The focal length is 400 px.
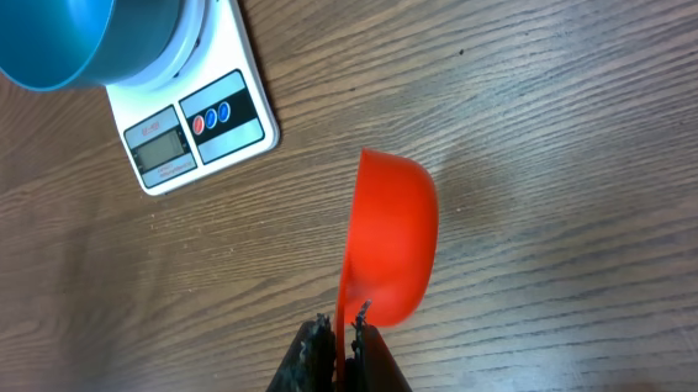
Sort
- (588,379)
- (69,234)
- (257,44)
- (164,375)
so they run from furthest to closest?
(69,234), (164,375), (257,44), (588,379)

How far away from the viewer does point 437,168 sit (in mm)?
264

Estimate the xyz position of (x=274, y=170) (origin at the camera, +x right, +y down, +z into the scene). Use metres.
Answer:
(-0.059, -0.020, 0.318)

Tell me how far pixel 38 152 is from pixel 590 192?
1.764 ft

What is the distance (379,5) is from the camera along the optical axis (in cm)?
26.8

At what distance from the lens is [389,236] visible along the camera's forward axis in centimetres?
11.7

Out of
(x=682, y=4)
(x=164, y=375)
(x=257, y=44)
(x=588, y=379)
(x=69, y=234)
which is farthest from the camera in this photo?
(x=69, y=234)

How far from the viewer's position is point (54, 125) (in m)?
0.432

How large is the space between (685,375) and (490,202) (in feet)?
0.460

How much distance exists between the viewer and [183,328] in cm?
38.1

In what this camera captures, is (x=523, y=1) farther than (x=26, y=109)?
No

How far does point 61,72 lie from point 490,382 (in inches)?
14.97

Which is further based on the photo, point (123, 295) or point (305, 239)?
point (123, 295)

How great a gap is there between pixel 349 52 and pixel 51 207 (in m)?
0.394

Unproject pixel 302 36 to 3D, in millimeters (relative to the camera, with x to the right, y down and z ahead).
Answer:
(-34, -118, 295)

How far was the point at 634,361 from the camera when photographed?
227 millimetres

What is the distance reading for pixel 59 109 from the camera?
16.71 inches

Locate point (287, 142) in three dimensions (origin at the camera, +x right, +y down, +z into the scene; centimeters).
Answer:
(-4.7, -4.1, 31.0)

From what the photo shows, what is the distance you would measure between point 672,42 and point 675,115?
3.8cm

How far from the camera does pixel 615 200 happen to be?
223mm

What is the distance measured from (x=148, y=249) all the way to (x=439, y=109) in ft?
1.003

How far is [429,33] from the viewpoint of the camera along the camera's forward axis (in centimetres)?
25.7
